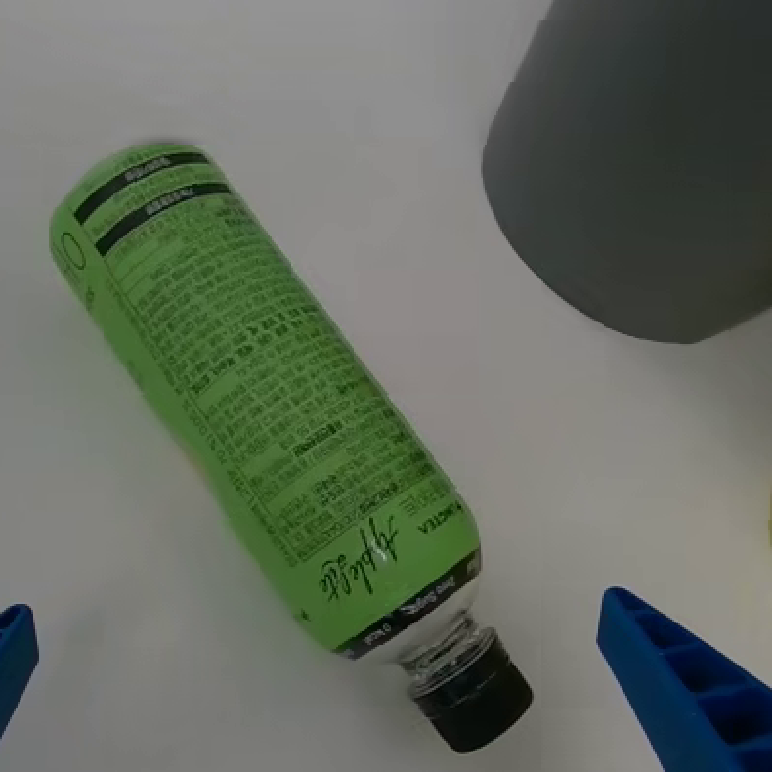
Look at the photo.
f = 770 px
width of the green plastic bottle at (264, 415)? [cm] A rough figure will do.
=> 6 centimeters
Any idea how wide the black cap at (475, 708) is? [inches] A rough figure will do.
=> 1 inch
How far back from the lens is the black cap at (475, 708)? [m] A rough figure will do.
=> 0.21 meters
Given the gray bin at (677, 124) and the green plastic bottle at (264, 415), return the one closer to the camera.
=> the green plastic bottle
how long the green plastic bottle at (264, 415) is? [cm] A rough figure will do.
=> 20 centimeters
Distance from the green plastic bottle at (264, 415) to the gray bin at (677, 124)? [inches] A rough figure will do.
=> 7 inches
